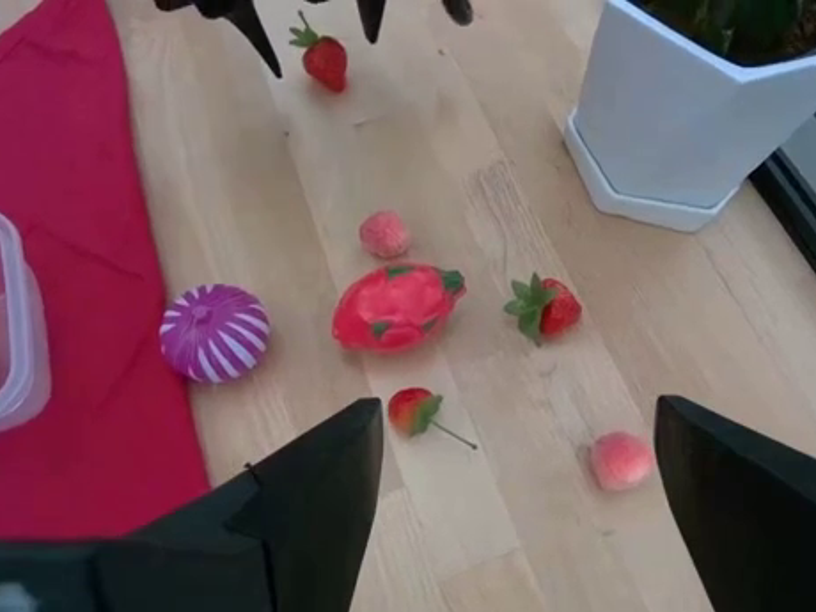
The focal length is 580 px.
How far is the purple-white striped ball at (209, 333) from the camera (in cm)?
29.0
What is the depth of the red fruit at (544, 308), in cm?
33.7
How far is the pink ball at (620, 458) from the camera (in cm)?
30.1
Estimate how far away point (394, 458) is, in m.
0.31
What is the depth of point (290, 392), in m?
0.32
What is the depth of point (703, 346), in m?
0.35
